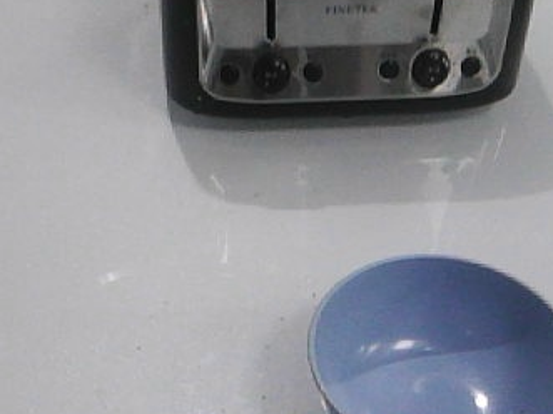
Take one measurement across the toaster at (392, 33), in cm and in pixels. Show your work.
True size ≈ 25.5 cm
Edges: (164, 33), (525, 33)
Apparent size = 525 − 164 = 361 px
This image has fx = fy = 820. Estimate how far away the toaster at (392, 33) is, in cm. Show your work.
Distance from the camera = focal length × true size / apparent size = 820 × 25.5 / 361 = 57.9 cm
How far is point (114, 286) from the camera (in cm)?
51.2
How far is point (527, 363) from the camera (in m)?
0.437
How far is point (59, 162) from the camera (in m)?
0.594
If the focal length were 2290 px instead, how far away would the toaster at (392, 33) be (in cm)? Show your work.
Distance from the camera = focal length × true size / apparent size = 2290 × 25.5 / 361 = 161.8 cm
